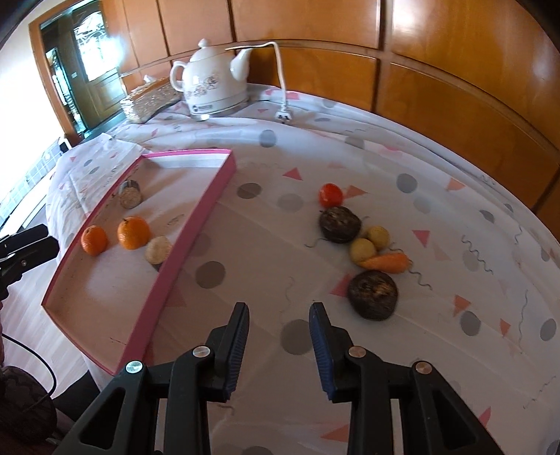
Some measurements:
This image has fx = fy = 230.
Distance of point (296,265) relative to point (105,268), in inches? 9.3 inches.
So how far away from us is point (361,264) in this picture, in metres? 0.201 metres.
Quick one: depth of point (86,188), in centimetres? 36.3 centimetres.
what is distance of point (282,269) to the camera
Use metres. 0.217 metres.
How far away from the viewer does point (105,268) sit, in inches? 8.7 inches.
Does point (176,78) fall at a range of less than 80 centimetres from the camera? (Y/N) Y.
